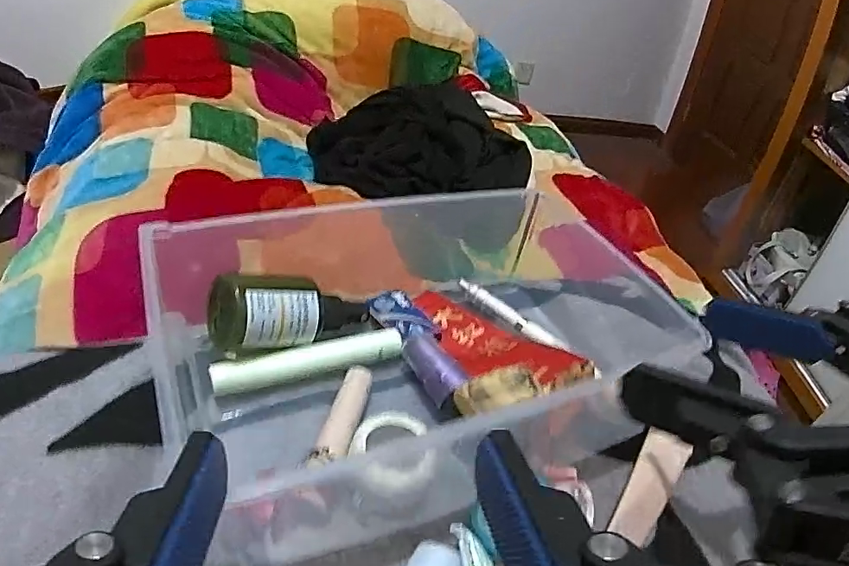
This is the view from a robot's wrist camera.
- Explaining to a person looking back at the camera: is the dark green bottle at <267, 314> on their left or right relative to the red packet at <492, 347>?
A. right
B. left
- A
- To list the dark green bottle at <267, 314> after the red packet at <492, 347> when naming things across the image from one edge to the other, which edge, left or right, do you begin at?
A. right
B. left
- A
